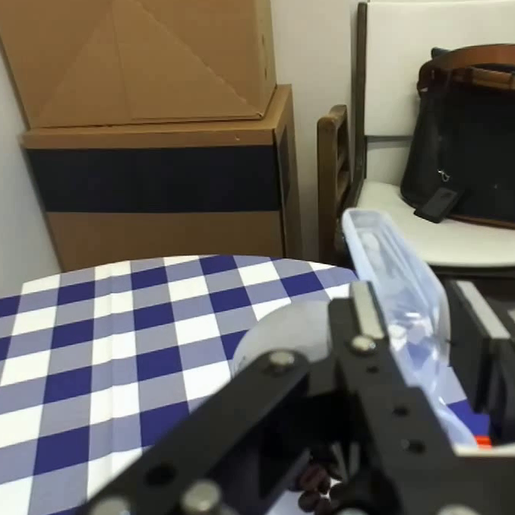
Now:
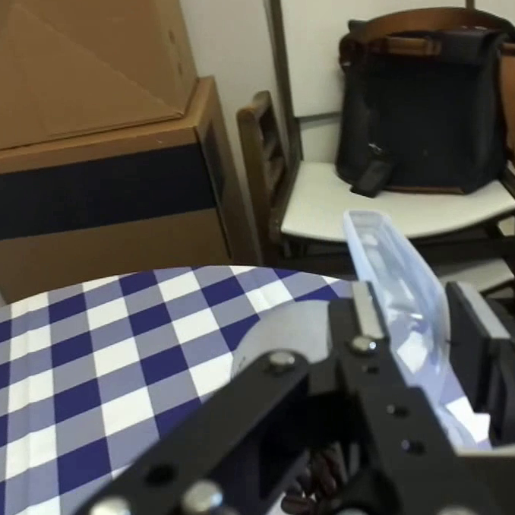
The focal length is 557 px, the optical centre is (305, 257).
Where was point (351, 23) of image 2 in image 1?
[434, 50]
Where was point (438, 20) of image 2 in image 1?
out of view
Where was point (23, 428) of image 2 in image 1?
[108, 381]
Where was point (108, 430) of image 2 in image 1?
[188, 394]
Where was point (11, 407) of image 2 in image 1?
[94, 360]
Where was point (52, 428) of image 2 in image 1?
[133, 385]
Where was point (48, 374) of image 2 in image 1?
[129, 336]
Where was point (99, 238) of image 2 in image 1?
[162, 225]
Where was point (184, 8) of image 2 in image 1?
[278, 17]
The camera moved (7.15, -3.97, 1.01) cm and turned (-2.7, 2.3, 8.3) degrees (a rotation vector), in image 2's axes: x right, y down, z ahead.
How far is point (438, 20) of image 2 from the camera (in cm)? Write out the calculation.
Match in image 1: out of view, so can't triangulate
Depth by eye ≈ 106.4 cm
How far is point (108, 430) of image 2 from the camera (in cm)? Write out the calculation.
Match in image 1: (188, 394)
Lens distortion: small
Corrected for the turn = (188, 394) rotated by (2.7, -2.3, -8.3) degrees = (185, 385)
Disparity in x = 185 - 108 = 77 px
Pixels from centre = 185 - 305 = -120 px
Depth = (focal length * move right - pixels from centre * move ahead) / disparity = (557 * 7.15 - (-120) * 1.01) / 77 = (3982.55 - (-121.2)) / 77 = 4103.75 / 77 = 53.3 cm
